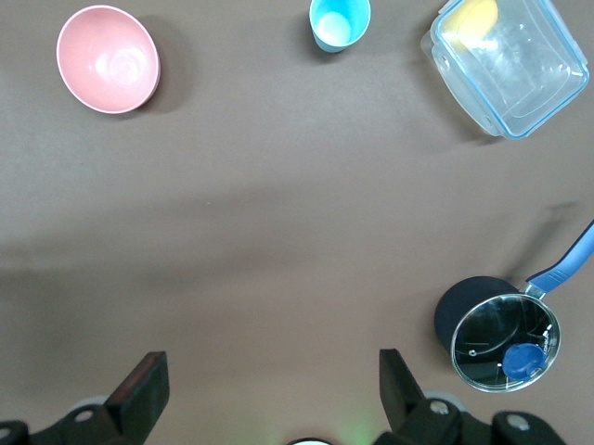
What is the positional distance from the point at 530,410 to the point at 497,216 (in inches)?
15.46

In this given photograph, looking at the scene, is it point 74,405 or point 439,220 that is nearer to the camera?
point 439,220

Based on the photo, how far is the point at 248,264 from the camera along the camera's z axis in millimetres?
604

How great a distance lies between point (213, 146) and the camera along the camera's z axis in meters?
0.559

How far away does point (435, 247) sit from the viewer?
598 millimetres

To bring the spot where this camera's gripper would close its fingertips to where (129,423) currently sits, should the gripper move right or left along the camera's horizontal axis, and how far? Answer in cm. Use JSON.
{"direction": "left", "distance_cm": 4.4}

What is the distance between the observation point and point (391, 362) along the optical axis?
13.5 cm

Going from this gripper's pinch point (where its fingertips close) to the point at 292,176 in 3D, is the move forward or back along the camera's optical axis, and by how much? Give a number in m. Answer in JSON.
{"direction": "forward", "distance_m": 0.407}

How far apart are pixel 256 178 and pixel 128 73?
0.795ft

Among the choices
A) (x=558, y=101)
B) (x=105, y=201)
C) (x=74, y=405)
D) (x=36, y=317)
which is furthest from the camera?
(x=74, y=405)

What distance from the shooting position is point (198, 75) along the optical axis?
53.5 centimetres

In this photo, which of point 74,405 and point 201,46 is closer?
point 201,46

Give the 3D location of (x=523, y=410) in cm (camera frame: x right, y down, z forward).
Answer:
(42.6, 35.4, 67.4)

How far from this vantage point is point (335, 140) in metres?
0.558

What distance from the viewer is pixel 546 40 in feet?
1.644

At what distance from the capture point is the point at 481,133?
556 mm

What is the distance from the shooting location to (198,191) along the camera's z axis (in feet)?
1.886

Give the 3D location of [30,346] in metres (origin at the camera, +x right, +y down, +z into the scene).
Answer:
(-0.481, 0.219, 0.636)

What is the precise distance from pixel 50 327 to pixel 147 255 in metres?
0.228

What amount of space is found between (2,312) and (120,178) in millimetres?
329

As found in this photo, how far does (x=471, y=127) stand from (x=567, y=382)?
1.682 feet

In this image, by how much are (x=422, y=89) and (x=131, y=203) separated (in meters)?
0.491

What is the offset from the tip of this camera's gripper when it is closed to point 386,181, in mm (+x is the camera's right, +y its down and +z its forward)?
(150, -128, 409)

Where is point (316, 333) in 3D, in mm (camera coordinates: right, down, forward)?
(31, 193, 634)

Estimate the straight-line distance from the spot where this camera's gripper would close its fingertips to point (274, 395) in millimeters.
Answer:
563

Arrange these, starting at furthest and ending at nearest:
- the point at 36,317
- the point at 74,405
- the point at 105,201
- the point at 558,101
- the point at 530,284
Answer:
the point at 74,405 → the point at 36,317 → the point at 105,201 → the point at 530,284 → the point at 558,101

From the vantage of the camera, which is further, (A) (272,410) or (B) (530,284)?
(A) (272,410)
